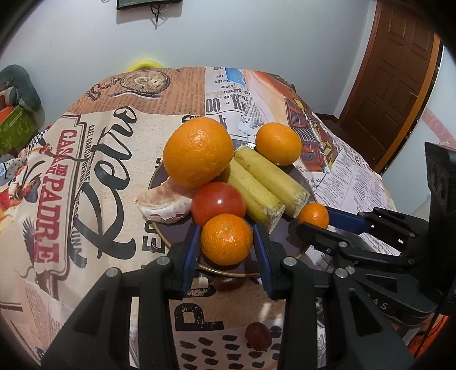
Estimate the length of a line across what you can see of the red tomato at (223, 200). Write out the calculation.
True size ≈ 4.5 cm
Edge pixels: (191, 208), (242, 196)
Size in pixels = √((242 − 191)² + (208 − 196)²) = 52 px
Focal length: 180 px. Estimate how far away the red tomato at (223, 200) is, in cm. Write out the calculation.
Distance = focal length × true size / size in pixels = 180 × 4.5 / 52 = 15.6 cm
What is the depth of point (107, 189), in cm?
17.2
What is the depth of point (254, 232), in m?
0.108
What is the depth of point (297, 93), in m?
1.439
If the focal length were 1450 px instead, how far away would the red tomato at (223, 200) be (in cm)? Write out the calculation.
Distance = focal length × true size / size in pixels = 1450 × 4.5 / 52 = 125.5 cm
